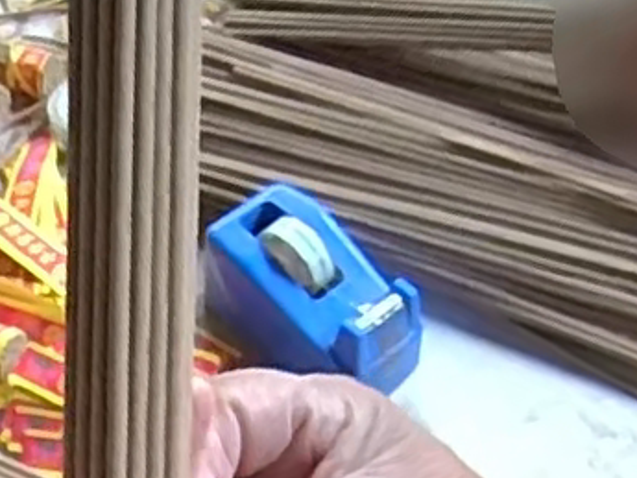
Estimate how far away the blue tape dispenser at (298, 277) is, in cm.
52.6
